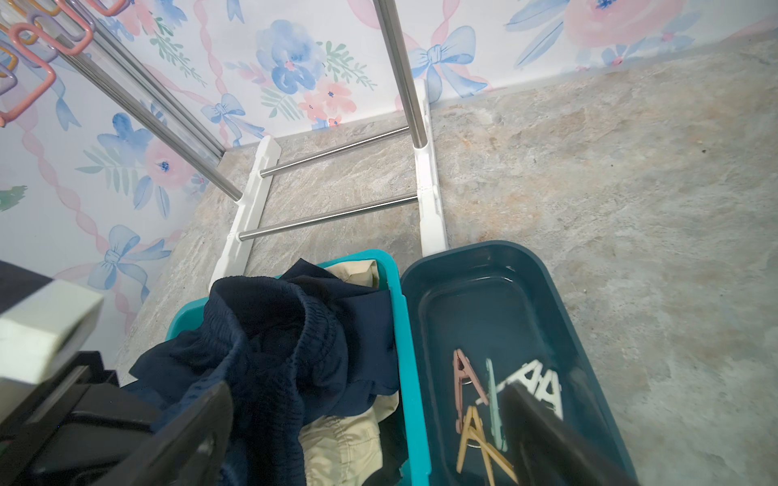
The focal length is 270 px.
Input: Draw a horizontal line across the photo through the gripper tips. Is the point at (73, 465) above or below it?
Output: below
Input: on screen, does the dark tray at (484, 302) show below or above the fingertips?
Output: above
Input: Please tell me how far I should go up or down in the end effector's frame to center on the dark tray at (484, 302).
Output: 13.4 centimeters down
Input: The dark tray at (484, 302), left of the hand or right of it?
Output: right
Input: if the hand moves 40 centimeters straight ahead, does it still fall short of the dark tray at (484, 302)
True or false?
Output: false
